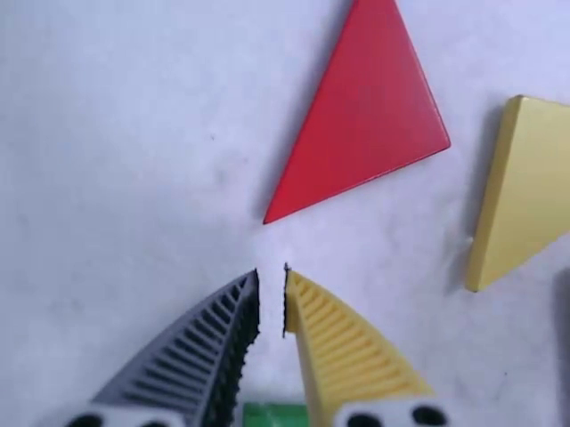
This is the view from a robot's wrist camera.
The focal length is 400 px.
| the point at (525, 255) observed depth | 0.13 m |
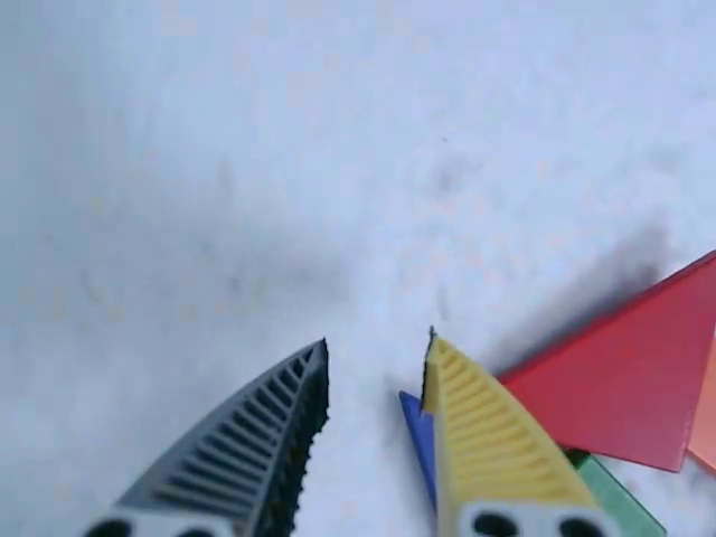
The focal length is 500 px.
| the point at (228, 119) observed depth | 0.15 m |
